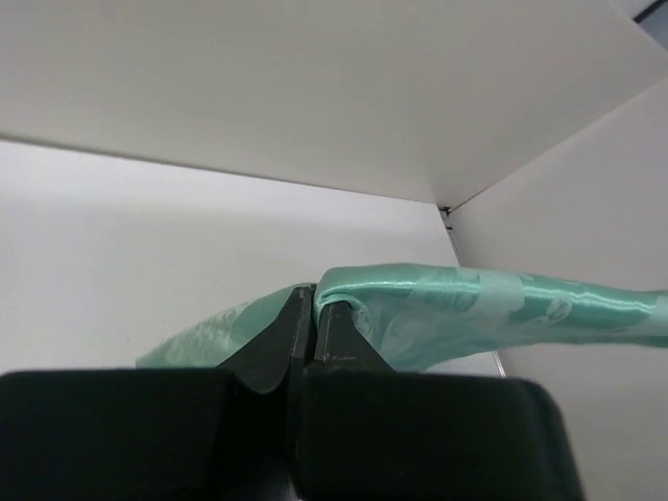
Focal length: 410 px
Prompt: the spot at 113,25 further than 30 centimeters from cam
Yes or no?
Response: Yes

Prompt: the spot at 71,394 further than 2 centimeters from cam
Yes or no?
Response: Yes

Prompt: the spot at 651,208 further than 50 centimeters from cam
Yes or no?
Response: Yes

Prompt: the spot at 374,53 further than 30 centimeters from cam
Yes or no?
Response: Yes

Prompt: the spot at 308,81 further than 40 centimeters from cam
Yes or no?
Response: Yes

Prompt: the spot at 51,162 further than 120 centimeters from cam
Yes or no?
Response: No

